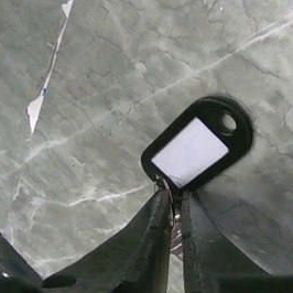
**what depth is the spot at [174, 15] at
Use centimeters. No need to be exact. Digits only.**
12

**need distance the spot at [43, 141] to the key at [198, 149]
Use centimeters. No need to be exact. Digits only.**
8

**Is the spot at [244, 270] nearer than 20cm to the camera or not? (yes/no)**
yes

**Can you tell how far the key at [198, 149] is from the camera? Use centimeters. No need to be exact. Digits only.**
14

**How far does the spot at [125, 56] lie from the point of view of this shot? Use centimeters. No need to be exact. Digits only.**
14

